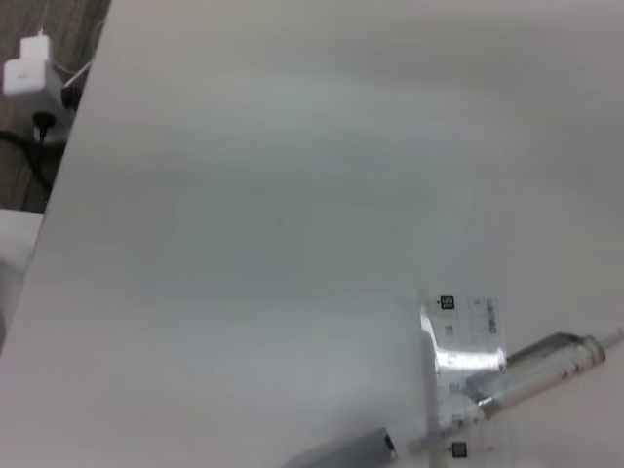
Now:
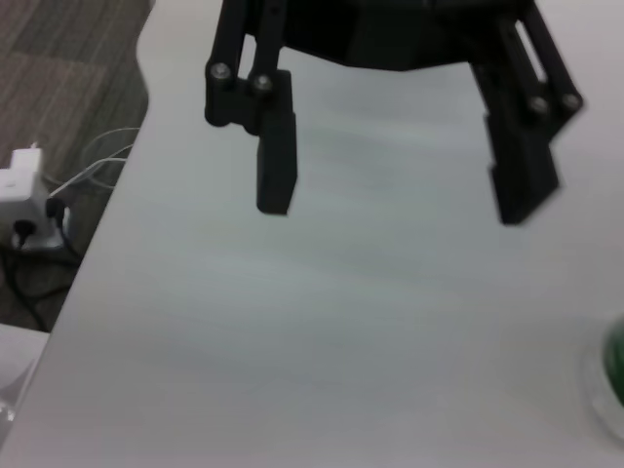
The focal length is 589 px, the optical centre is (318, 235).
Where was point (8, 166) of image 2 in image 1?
[17, 56]
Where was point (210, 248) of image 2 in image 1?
[222, 73]
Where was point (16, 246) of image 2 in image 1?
[37, 139]
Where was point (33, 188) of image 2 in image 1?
[46, 77]
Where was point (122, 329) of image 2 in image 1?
[137, 161]
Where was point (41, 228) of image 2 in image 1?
[60, 120]
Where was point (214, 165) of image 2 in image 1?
out of view
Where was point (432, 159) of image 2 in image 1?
out of view
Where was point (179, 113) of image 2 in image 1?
out of view
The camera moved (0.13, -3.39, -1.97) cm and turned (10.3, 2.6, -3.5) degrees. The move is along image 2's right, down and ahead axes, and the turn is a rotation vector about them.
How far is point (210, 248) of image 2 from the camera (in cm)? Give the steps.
Same point in image 1: (222, 73)
Lens distortion: small
Corrected for the turn = (222, 73) rotated by (-10.3, -2.6, 3.5) degrees = (205, 176)
Shift in y = 176 − 248 = -72 px
Pixels from centre = 176 − 235 = -59 px
Depth = (focal length × move down − pixels from centre × move ahead) / shift = (589 × (-3.39) − (-59) × (-1.97)) / (-72) = (-1996.71 − 116.23) / (-72) = -2112.94 / (-72) = 29.3 cm
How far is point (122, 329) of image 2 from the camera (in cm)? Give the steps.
Same point in image 1: (137, 161)
Lens distortion: small
Corrected for the turn = (137, 161) rotated by (-10.3, -2.6, 3.5) degrees = (111, 255)
Shift in y = 255 − 329 = -74 px
Pixels from centre = 255 − 235 = 20 px
Depth = (focal length × move down − pixels from centre × move ahead) / shift = (589 × (-3.39) − 20 × (-1.97)) / (-74) = (-1996.71 − (-39.4)) / (-74) = -1957.31 / (-74) = 26.5 cm
